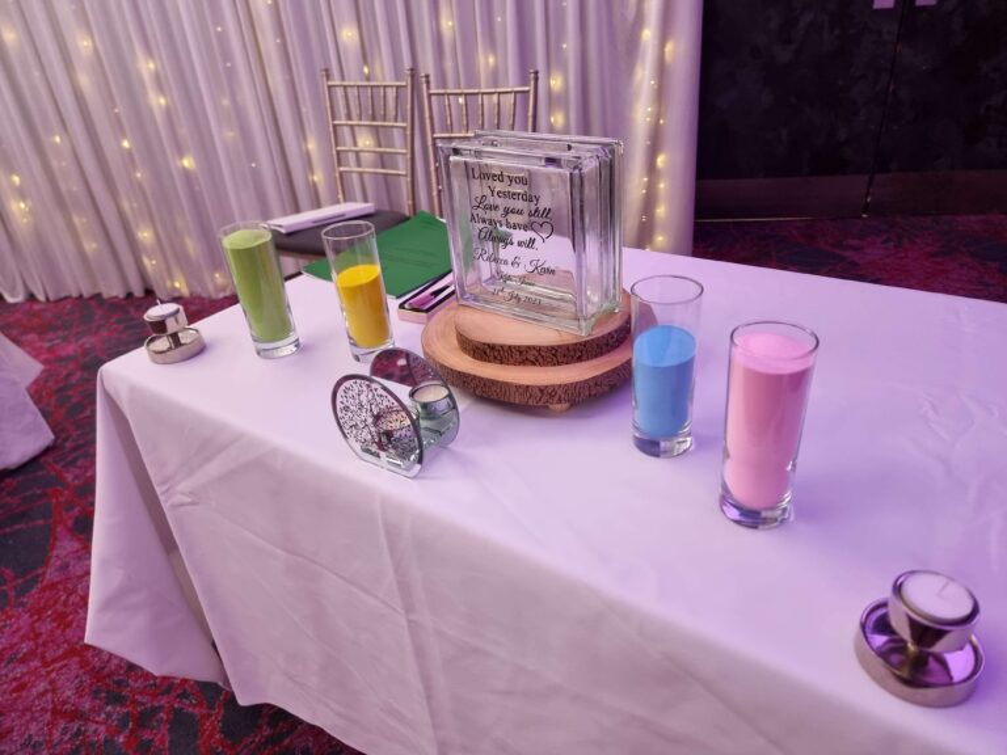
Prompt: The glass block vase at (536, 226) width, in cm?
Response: About 18.6 cm.

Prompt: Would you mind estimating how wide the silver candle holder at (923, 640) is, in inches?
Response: About 2.6 in.

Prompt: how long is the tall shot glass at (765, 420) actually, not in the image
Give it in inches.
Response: About 5.2 in.

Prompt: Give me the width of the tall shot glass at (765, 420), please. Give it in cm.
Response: About 4.8 cm.

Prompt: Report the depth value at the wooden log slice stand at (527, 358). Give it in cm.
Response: About 73.0 cm.

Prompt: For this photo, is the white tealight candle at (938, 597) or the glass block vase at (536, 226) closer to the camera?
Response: The white tealight candle.

